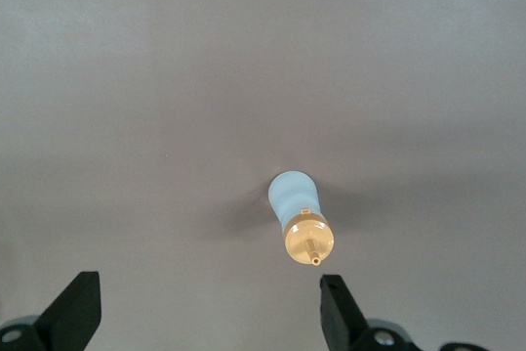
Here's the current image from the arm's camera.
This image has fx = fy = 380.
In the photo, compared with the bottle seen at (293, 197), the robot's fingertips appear lower.
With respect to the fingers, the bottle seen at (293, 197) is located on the right.
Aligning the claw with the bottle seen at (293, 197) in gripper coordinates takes 8cm to the right and 4cm down.
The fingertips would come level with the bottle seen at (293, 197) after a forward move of 31cm.
